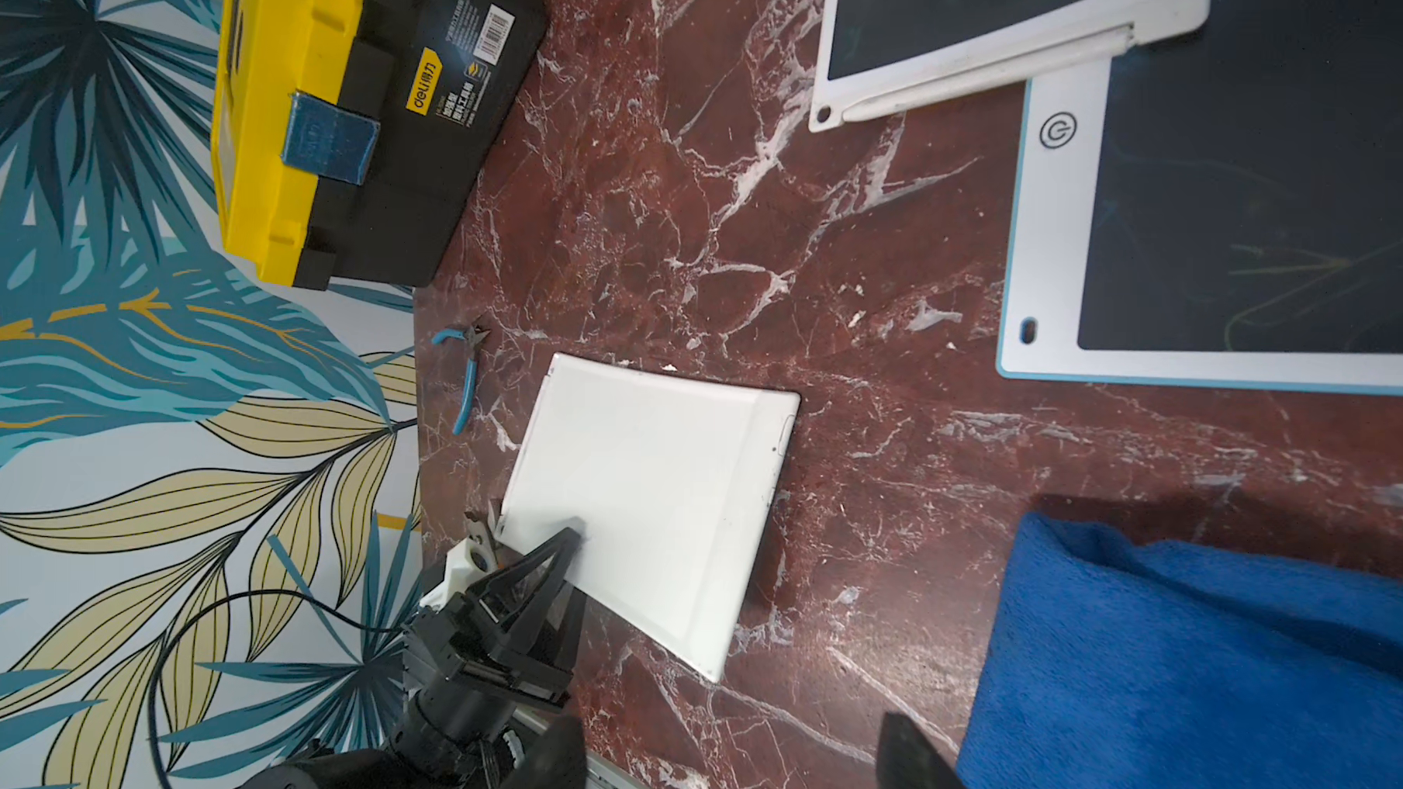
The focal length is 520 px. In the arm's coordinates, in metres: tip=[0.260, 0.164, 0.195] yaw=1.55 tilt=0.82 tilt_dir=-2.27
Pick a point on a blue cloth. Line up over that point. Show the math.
Blue cloth: pixel (1223, 745)
Spot straight below the gripper: (992, 567)
Error right in the picture ≈ 0.076 m
Error up in the picture ≈ -0.037 m
Picture right, in the arm's axes = (cos(yaw), sin(yaw)) = (cos(1.55), sin(1.55)) = (0.021, 1.000)
Picture up, in the arm's axes = (-sin(yaw), cos(yaw)) = (-1.000, 0.021)
Move = error right × picture right + error up × picture up = 0.076 × (0.021, 1.000) + (-0.037) × (-1.000, 0.021) = (0.039, 0.075) m
New position = tip + move = (0.260, 0.164) + (0.039, 0.075) = (0.299, 0.239) m
Length of the move = √(0.039² + 0.075²) = 0.085 m
Lined up to begin with (within 0.02 m)? 0.085 ≥ 0.02, so no
